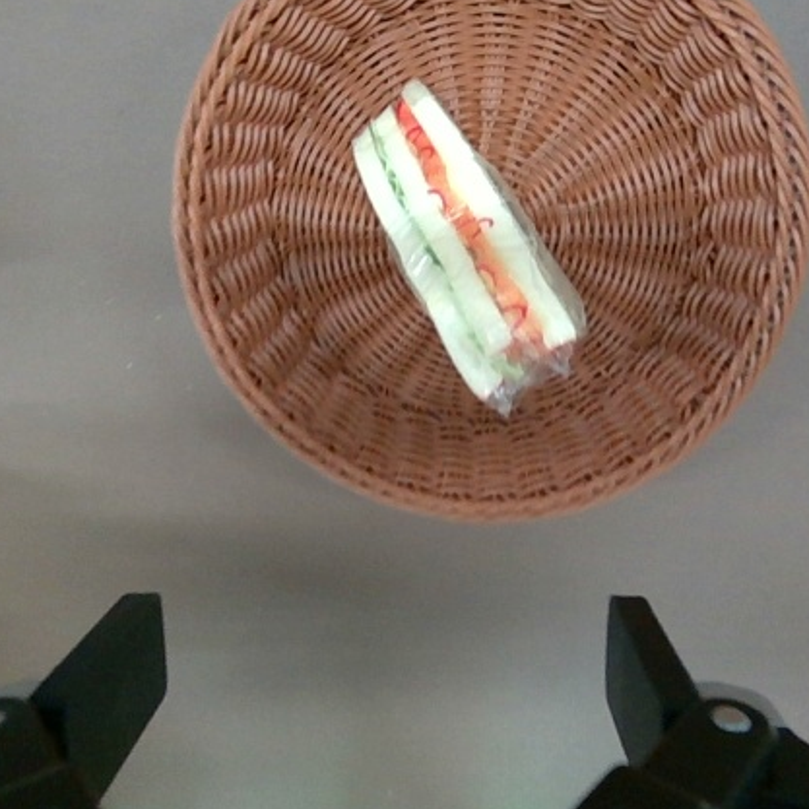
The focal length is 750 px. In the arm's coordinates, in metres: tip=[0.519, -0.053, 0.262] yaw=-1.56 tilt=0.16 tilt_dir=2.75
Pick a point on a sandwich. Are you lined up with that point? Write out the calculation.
Sandwich: pixel (468, 245)
Spot straight below the gripper: (452, 310)
Offset right in the picture ≈ 0.013 m
Offset up in the picture ≈ 0.051 m
Picture right, in the arm's axes = (cos(yaw), sin(yaw)) = (cos(-1.56), sin(-1.56)) = (0.011, -1.000)
Picture up, in the arm's axes = (-sin(yaw), cos(yaw)) = (1.000, 0.011)
Move = offset right × picture right + offset up × picture up = 0.013 × (0.011, -1.000) + 0.051 × (1.000, 0.011) = (0.051, -0.012) m
Target = tip + move = (0.519, -0.053) + (0.051, -0.012) = (0.570, -0.065) m
Distance to move = √(0.051² + (-0.012)²) = 0.052 m
Lined up (within 0.02 m)? 0.052 ≥ 0.02, so no
